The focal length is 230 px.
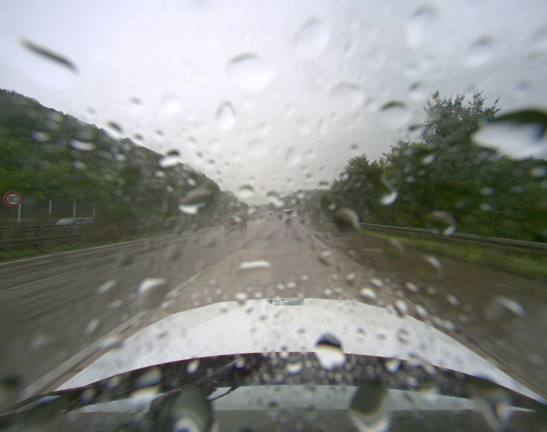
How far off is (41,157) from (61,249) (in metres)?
5.28

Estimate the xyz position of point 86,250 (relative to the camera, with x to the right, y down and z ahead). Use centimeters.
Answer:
(-897, 161, 1171)

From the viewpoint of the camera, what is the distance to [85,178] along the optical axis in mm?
43309

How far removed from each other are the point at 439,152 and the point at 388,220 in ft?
22.9

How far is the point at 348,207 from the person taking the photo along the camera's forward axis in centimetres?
4057

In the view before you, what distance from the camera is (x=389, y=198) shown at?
2085 centimetres

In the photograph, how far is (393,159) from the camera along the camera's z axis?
658 inches

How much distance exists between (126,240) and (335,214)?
132 ft

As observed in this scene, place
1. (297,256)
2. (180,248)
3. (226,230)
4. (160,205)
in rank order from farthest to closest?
(160,205), (226,230), (180,248), (297,256)

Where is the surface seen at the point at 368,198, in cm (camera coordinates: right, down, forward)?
(1215, -219, 2916)

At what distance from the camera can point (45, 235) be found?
1145 cm

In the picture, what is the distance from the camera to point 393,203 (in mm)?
21254

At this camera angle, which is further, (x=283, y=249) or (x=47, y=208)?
(x=47, y=208)

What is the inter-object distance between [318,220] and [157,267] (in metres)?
36.8

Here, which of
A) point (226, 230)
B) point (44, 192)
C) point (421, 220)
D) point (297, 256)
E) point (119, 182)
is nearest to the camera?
point (297, 256)

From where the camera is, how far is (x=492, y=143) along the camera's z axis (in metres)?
12.7

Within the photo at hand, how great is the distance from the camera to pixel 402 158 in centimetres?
1631

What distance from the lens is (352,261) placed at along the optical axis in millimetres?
7190

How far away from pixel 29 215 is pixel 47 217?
0.70 m

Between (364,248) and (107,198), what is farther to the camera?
(107,198)

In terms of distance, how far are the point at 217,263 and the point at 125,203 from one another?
187 feet

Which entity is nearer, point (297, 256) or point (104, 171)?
point (297, 256)

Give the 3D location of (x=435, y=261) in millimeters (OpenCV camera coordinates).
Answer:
(4854, 1335, 6826)
